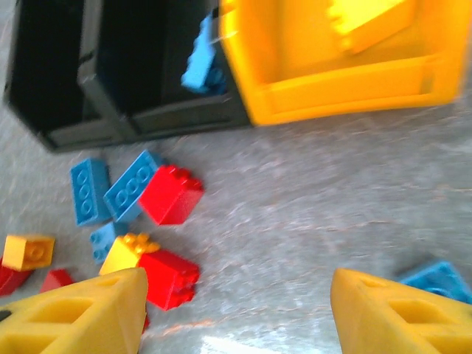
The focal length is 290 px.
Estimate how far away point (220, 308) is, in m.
0.232
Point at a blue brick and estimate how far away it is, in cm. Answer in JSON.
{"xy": [89, 176], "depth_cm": 29.3}
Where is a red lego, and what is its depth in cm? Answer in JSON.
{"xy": [172, 193], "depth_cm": 22.9}
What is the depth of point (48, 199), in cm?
35.1
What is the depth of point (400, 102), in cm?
16.7
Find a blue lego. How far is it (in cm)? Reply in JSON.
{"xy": [438, 276], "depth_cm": 15.4}
